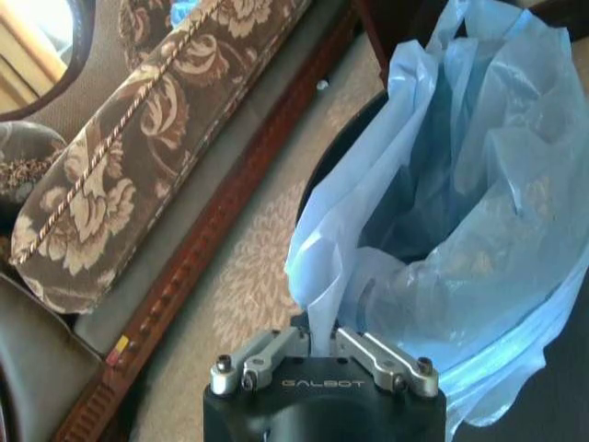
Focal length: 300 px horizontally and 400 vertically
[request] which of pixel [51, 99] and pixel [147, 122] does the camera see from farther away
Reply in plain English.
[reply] Pixel [51, 99] is more distant.
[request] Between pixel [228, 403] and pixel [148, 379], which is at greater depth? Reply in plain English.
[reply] Pixel [148, 379] is further away.
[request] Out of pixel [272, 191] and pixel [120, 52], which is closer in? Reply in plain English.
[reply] Pixel [272, 191], I think.
